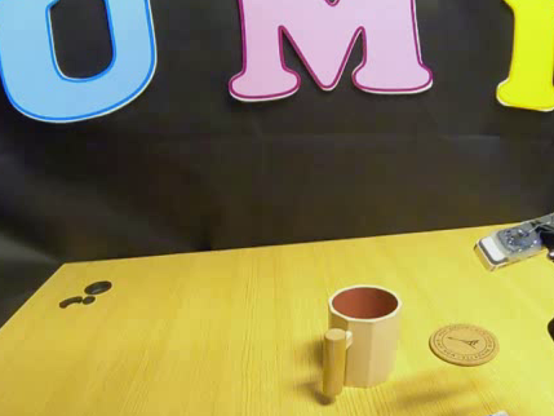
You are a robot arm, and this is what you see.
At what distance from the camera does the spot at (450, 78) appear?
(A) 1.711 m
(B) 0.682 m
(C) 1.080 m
(B) 0.682 m
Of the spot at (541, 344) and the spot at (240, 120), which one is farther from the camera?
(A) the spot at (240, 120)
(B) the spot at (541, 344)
(A) the spot at (240, 120)
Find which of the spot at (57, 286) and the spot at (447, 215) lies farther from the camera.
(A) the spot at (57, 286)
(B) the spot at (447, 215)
(B) the spot at (447, 215)
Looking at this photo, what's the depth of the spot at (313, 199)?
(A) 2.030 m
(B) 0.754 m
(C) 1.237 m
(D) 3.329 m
(B) 0.754 m
